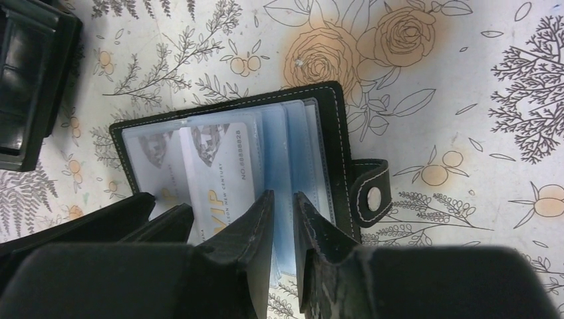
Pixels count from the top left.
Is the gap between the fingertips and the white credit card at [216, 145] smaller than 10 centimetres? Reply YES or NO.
YES

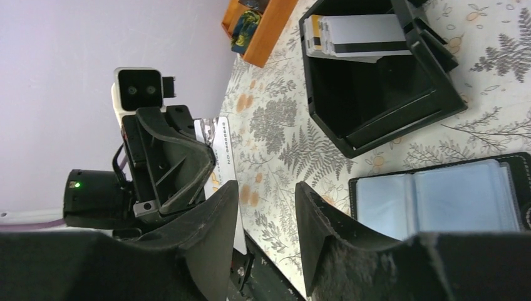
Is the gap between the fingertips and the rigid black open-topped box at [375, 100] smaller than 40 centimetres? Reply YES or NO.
YES

